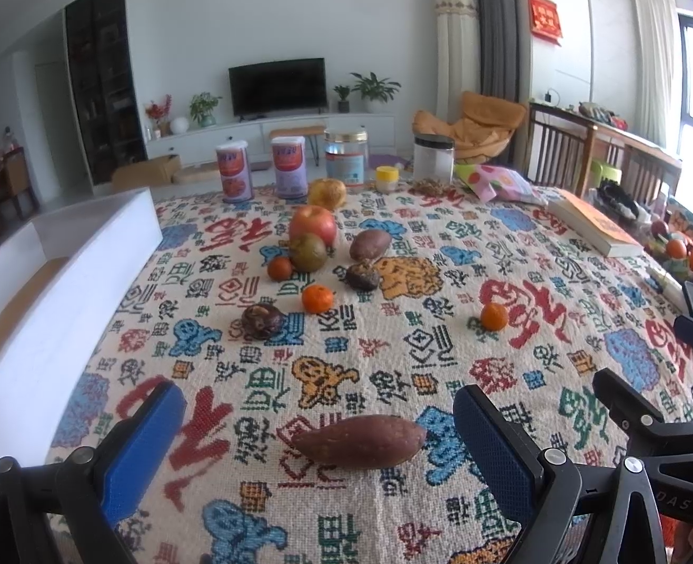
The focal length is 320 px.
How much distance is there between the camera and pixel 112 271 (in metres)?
0.347

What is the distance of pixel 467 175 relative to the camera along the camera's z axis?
648 millimetres

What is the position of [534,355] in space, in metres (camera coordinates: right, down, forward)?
(0.200, 0.074, 0.295)

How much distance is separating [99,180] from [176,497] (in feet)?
12.425

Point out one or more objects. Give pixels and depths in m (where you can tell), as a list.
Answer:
- green-brown fruit [308, 252]: 0.394 m
- white open box [25, 282]
- red apple [313, 224]: 0.433 m
- snack bag [500, 181]: 0.612 m
- book [594, 223]
- sweet potato [359, 449]: 0.197 m

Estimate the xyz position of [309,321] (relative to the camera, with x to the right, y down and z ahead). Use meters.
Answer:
(-0.039, 0.042, 0.345)

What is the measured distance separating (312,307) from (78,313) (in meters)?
0.272

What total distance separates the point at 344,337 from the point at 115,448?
0.892 feet

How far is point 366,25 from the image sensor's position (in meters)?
2.321

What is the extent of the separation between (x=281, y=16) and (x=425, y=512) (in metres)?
3.358

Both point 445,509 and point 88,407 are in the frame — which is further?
point 88,407

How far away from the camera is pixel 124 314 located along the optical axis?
1.139ft

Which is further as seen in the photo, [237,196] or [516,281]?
[237,196]

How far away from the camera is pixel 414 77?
2.630 m

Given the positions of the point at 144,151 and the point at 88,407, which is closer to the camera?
the point at 88,407

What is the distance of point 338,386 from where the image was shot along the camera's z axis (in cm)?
27.5

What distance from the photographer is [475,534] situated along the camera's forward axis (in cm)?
16.2

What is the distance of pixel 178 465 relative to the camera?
0.203m
